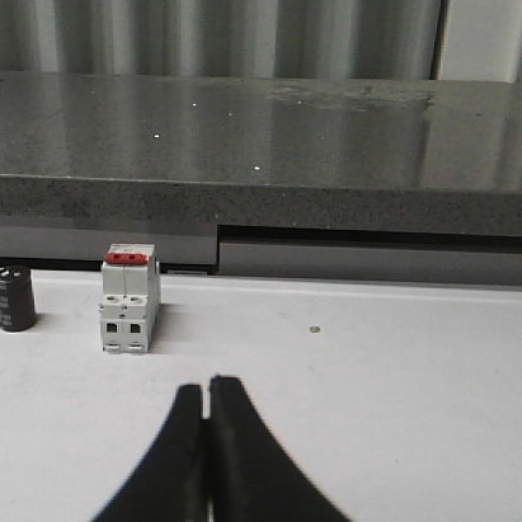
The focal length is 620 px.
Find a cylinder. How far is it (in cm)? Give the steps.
Position in the image: (13, 295)
Edge pixels: (9, 265), (18, 331)
Span in the image = sqrt((18 - 9)^2 + (331 - 265)^2) = 67 px
Physical span: about 5.3 cm
Depth = focal length * physical span / span in the image = 620 * 5.3 / 67 = 49.0 cm
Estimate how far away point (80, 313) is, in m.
0.534
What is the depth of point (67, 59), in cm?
108.6
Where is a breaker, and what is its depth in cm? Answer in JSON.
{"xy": [132, 291], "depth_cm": 47.1}
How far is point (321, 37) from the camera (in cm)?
105.1
